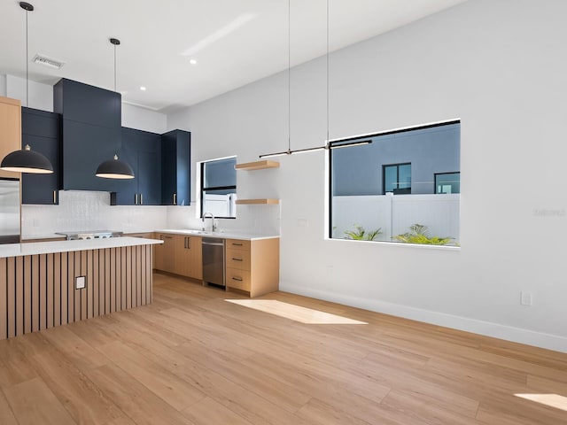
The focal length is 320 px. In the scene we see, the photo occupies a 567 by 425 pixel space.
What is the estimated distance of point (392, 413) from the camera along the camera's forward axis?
207cm

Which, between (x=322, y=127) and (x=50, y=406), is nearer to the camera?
(x=50, y=406)

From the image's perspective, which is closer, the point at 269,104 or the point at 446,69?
the point at 446,69

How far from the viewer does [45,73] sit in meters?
5.09

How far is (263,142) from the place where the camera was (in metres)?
5.30

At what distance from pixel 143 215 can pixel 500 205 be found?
634 cm

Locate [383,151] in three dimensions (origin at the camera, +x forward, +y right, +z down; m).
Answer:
(4.40, 1.35, -0.82)

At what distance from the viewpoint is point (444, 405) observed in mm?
2148

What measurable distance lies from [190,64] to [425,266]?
4.25 meters

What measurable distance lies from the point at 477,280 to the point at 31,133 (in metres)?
6.42

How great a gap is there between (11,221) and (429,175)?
5451 mm

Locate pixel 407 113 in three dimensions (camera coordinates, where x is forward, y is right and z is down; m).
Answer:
(3.83, 1.46, -1.16)

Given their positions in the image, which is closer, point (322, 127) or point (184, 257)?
point (322, 127)

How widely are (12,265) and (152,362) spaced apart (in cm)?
185

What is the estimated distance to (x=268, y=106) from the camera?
5238mm

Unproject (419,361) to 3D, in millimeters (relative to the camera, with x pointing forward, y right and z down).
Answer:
(2762, 1157, 1270)

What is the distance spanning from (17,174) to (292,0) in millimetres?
4215

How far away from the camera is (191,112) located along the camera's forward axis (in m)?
6.67

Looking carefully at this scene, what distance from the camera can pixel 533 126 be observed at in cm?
306

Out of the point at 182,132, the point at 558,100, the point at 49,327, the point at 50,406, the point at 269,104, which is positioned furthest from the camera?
the point at 182,132

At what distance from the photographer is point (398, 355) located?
2.88 metres

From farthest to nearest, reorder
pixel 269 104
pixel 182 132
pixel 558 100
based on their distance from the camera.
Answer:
pixel 182 132 → pixel 269 104 → pixel 558 100

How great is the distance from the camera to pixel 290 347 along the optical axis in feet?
10.00
